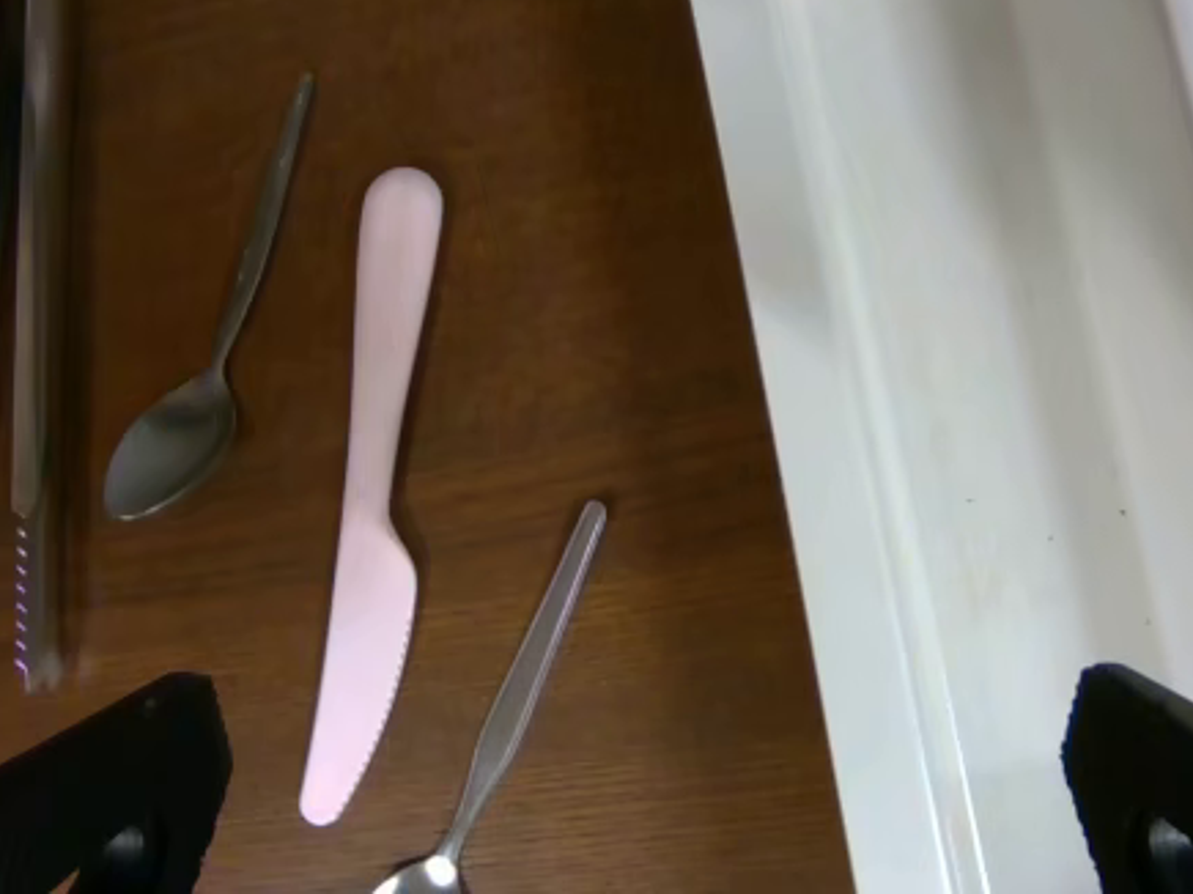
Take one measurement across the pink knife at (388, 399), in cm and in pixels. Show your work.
Real size ≈ 17.0 cm
Endpoints: (347, 802), (412, 172)
Size in pixels = √((412 − 347)² + (802 − 172)²) = 633 px
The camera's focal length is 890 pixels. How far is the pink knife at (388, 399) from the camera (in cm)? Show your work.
Distance = focal length × real size ÷ size in pixels = 890 × 17.0 ÷ 633 = 23.9 cm
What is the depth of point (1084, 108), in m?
0.219
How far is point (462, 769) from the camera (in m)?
0.230
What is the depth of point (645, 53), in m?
0.242
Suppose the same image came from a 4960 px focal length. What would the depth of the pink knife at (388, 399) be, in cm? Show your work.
Distance = focal length × real size ÷ size in pixels = 4960 × 17.0 ÷ 633 = 133.2 cm
